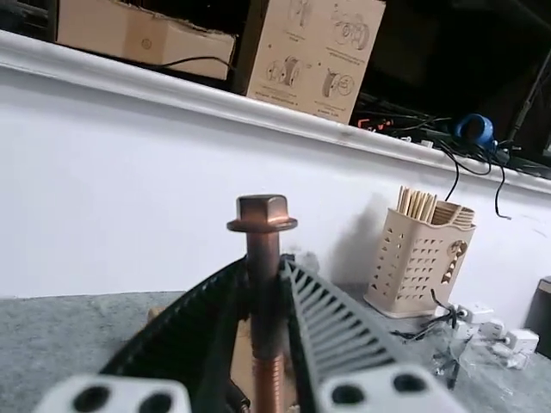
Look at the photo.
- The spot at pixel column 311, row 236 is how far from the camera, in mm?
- 629 mm
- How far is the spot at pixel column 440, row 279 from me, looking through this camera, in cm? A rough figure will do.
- 68 cm
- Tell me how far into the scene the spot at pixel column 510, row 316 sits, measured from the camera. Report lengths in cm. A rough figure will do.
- 111 cm
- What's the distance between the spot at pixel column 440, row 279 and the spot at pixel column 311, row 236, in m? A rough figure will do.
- 0.25 m
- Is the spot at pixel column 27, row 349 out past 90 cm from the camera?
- Nope
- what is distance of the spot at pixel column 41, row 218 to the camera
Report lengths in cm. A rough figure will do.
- 42 cm
